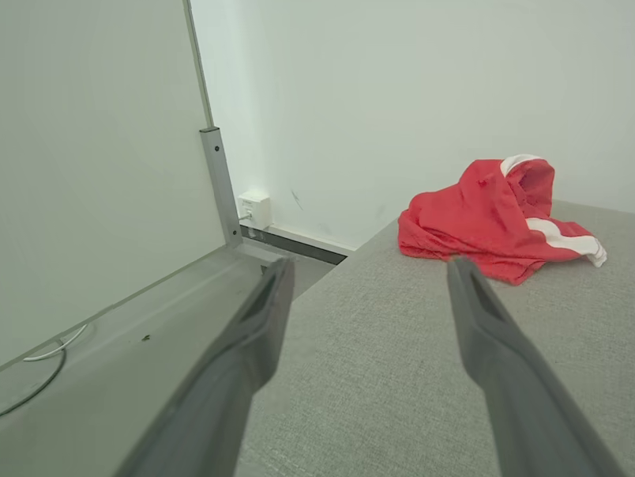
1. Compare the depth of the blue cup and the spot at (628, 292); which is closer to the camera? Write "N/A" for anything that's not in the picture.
N/A
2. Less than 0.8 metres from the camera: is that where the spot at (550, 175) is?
Yep
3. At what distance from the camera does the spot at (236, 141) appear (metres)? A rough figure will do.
1.09 metres
